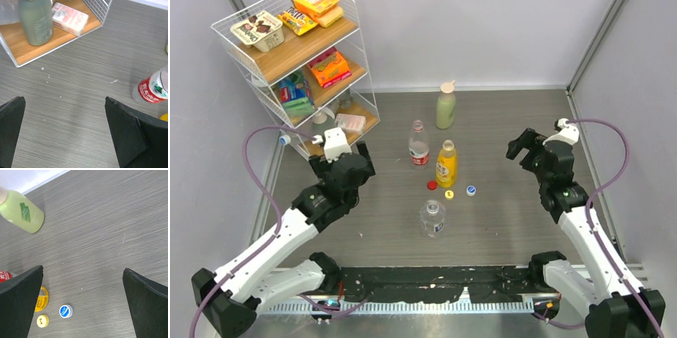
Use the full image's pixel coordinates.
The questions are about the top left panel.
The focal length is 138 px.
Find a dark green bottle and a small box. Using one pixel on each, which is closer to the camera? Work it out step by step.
Dark green bottle: pixel (36, 21), depth ~ 31.0 cm
Small box: pixel (69, 19), depth ~ 40.1 cm
Compare the depths: 31.0 < 40.1
Closer to the camera: dark green bottle
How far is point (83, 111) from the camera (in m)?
0.360
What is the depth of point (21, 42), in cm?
40.1
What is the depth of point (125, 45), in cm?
43.2
